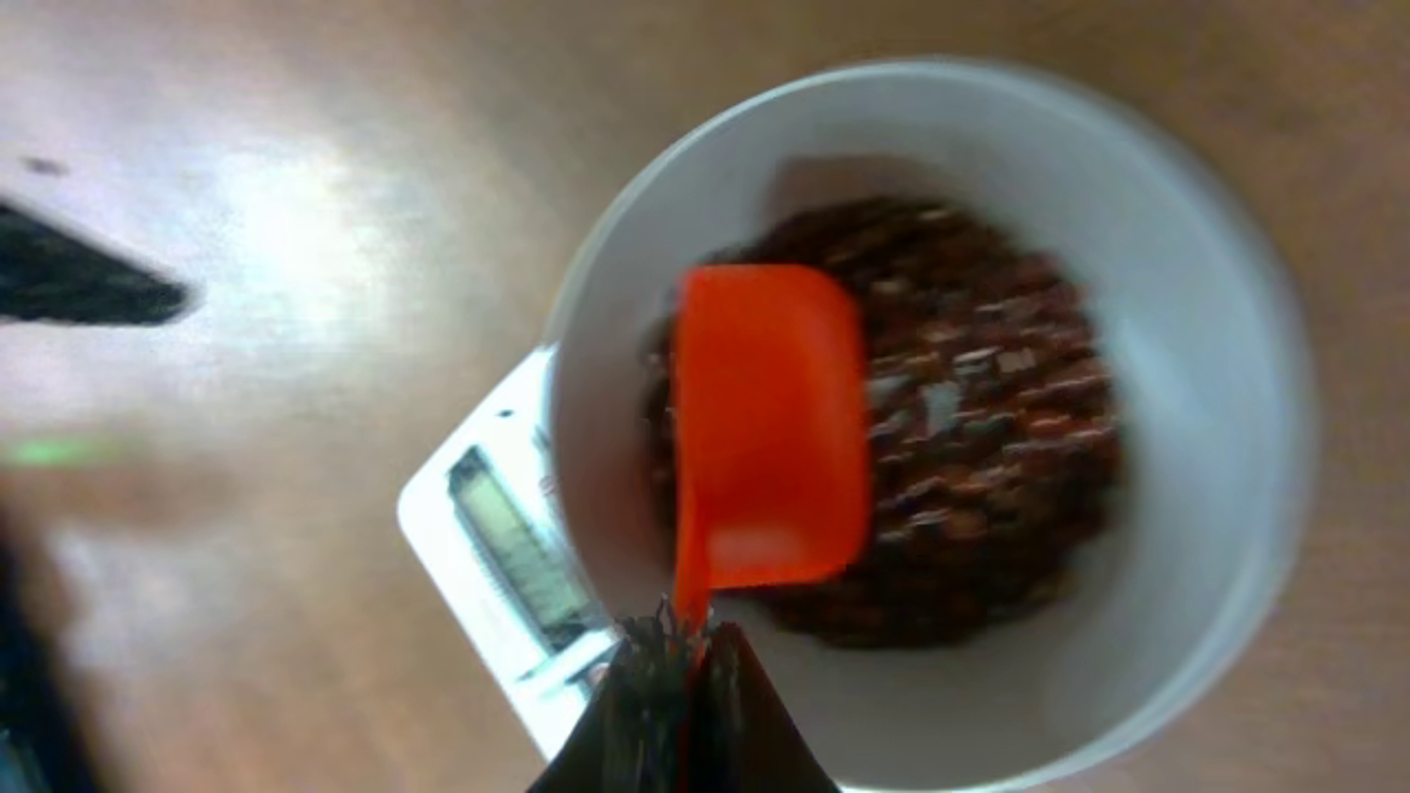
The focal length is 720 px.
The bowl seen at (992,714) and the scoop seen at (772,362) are 71 millimetres apart.
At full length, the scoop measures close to 56 millimetres.
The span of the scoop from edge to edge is 34 millimetres.
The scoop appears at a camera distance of 124 millimetres.
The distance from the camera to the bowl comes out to 121 millimetres.
